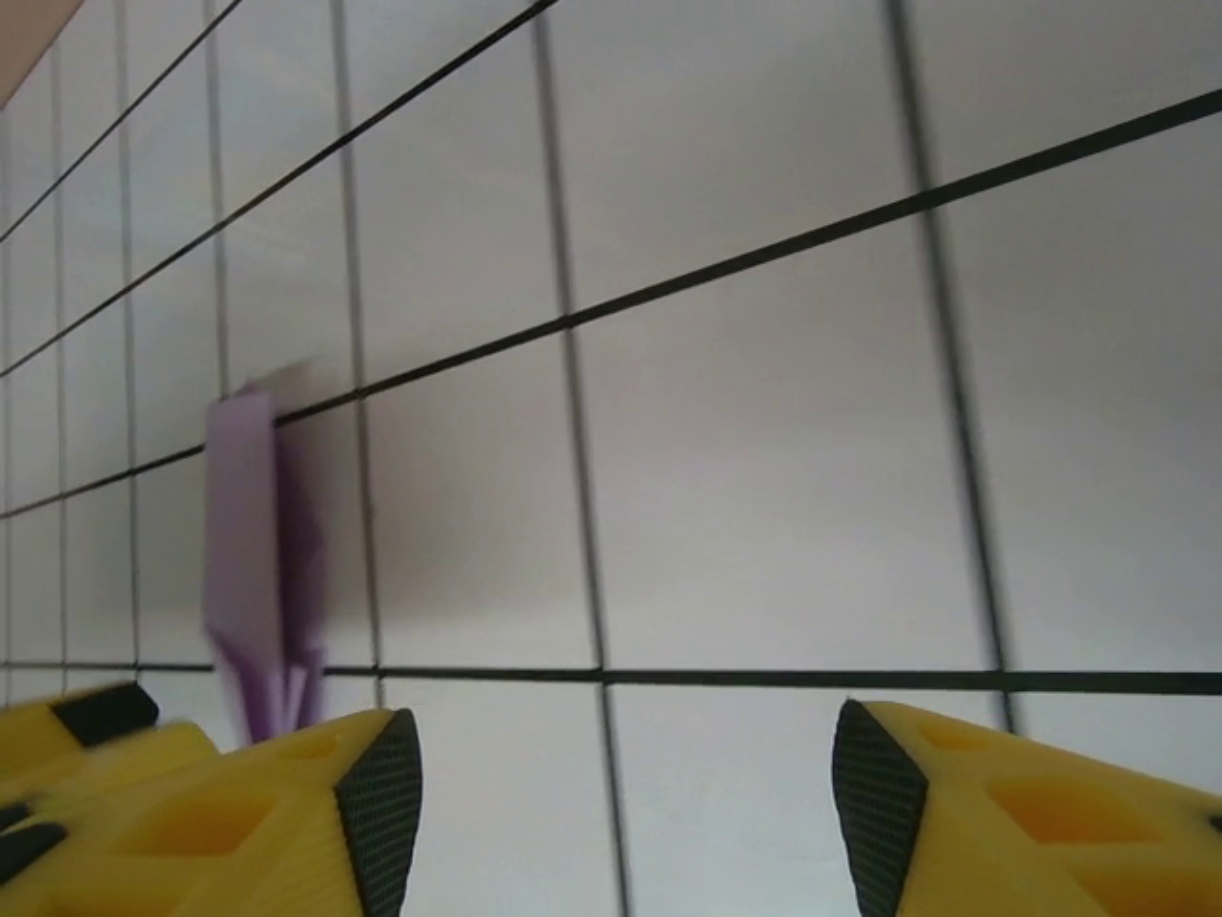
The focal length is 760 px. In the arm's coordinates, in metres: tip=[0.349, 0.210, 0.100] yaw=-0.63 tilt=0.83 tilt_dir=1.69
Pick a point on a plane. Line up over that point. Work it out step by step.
Plane: at (245, 553)
Where the gripper would land: (872, 656)
Gap right in the image ≈ -0.262 m
Gap up in the image ≈ 0.027 m
Image right, in the arm's axes = (cos(yaw), sin(yaw)) = (cos(-0.63), sin(-0.63)) = (0.808, -0.589)
Image up, in the arm's axes = (-sin(yaw), cos(yaw)) = (0.589, 0.808)
Move = gap right * image right + gap up * image up = -0.262 * (0.808, -0.589) + 0.027 * (0.589, 0.808) = (-0.196, 0.176) m
Target = tip + move = (0.349, 0.210) + (-0.196, 0.176) = (0.153, 0.386) m
Length of the move = sqrt((-0.196)^2 + 0.176^2) = 0.263 m
Lined up before the move (within 0.02 m)? 0.263 >= 0.02, so no
